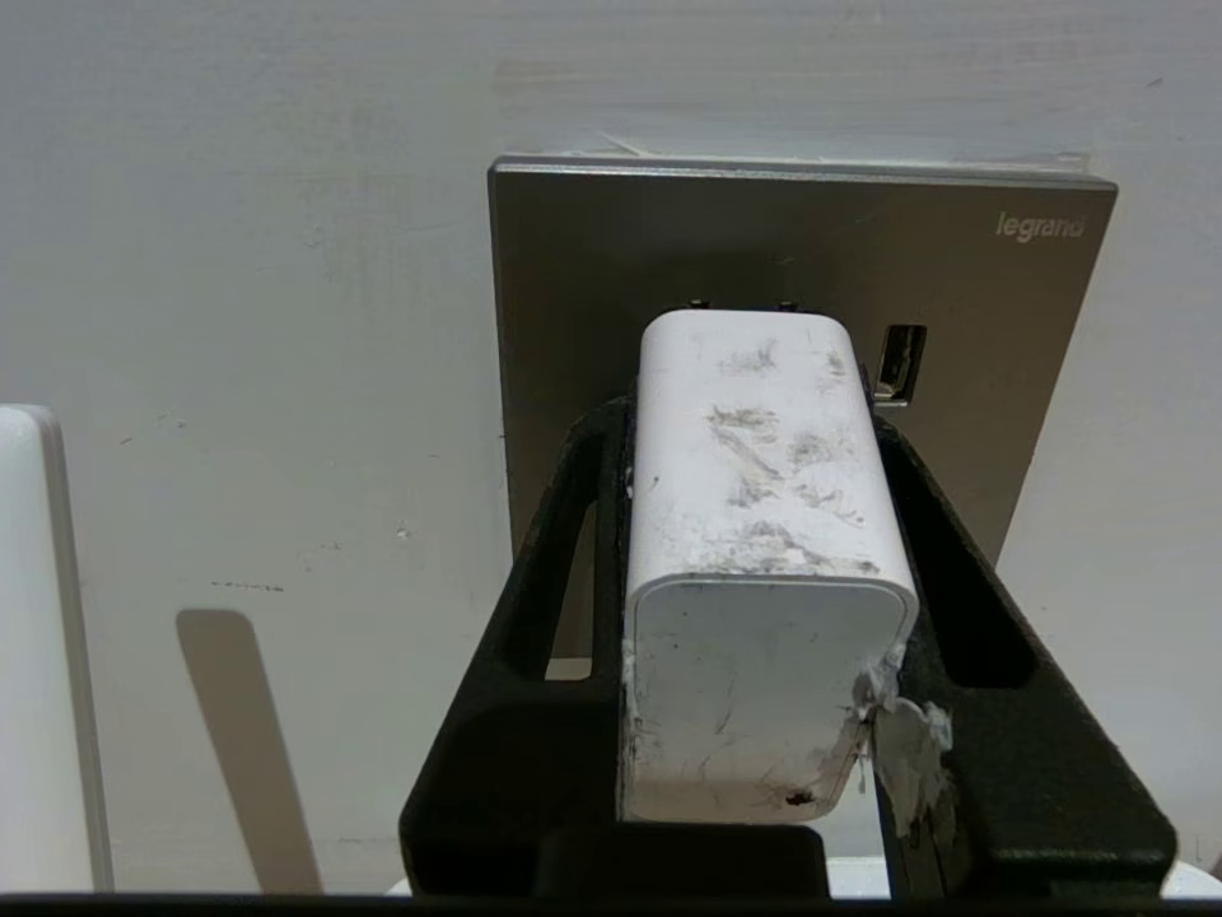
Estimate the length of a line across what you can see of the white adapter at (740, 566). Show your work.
Physical span ≈ 2.9 cm
Endpoints: (628, 563), (912, 573)
Span in pixels = sqrt((912 - 628)^2 + (573 - 563)^2) = 284 px
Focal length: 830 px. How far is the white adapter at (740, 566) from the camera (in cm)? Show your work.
Distance from the camera = focal length * physical span / span in pixels = 830 * 2.9 / 284 = 8.5 cm
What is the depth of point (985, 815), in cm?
6.7
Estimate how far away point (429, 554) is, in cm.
16.0
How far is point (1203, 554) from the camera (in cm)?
16.9
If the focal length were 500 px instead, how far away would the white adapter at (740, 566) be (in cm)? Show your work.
Distance from the camera = focal length * physical span / span in pixels = 500 * 2.9 / 284 = 5.1 cm
